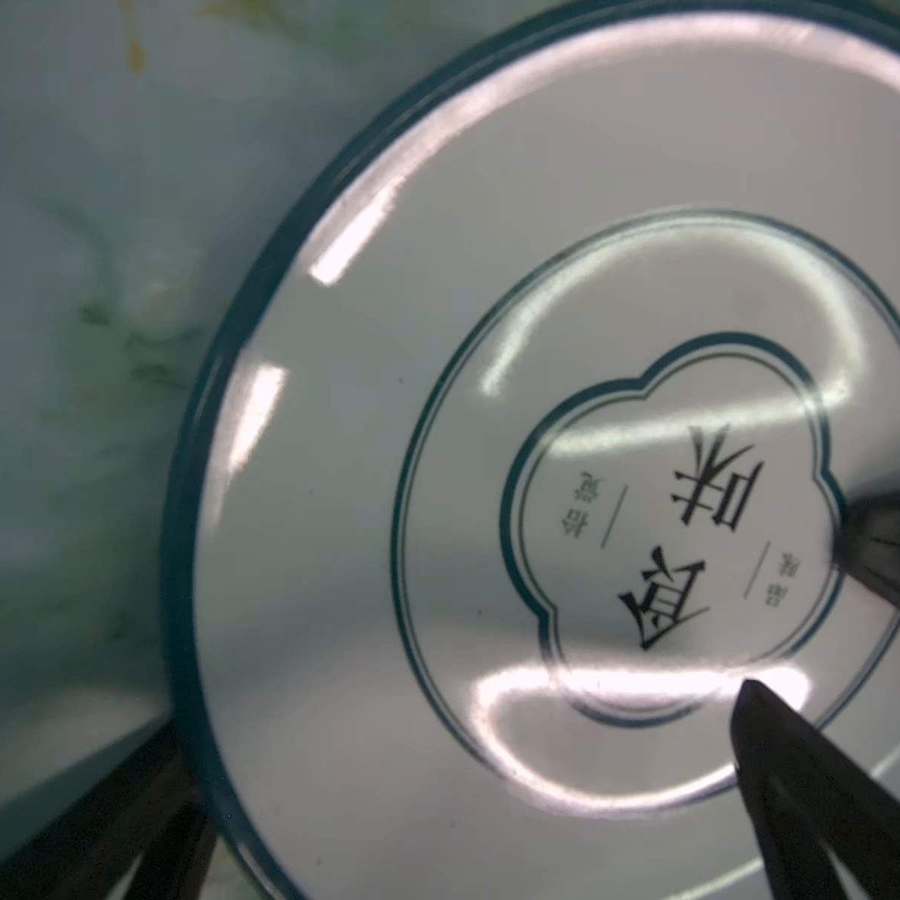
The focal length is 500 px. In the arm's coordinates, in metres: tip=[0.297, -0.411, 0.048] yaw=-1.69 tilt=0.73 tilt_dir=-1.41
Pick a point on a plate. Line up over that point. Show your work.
Plate: at (689, 283)
Spot straight below the gripper: (458, 691)
Gap right in the picture ≈ 0.046 m
Gap up in the picture ≈ 0.073 m
Picture right, in the arm's axes = (cos(yaw), sin(yaw)) = (cos(-1.69), sin(-1.69)) = (-0.119, -0.993)
Picture up, in the arm's axes = (-sin(yaw), cos(yaw)) = (0.993, -0.119)
Move = gap right · picture right + gap up · picture up = 0.046 · (-0.119, -0.993) + 0.073 · (0.993, -0.119) = (0.067, -0.054) m
New position = tip + move = (0.297, -0.411) + (0.067, -0.054) = (0.364, -0.465) m
Distance to move = √(0.067² + (-0.054)²) = 0.086 m
Lined up before the move (within 0.02 m)? 0.086 ≥ 0.02, so no
